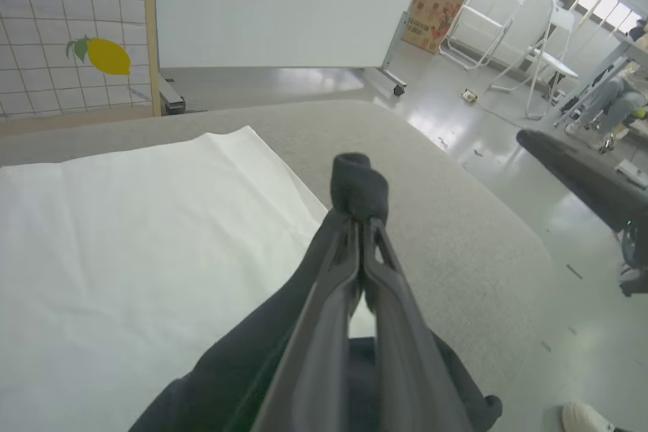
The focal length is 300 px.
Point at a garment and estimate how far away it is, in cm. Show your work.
Location: (615, 93)
Opposite edges: (598, 88), (623, 120)
Size in pixels = √((623 - 598)² + (120 - 88)²) = 41 px
True size ≈ 33.2 cm
Distance = focal length · true size / size in pixels = 300 · 33.2 / 41 = 242.9 cm
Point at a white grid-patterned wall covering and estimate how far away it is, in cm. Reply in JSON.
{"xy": [29, 81], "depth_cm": 55.8}
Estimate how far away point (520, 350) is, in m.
0.302
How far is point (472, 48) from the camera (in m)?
2.879
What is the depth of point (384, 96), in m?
1.495
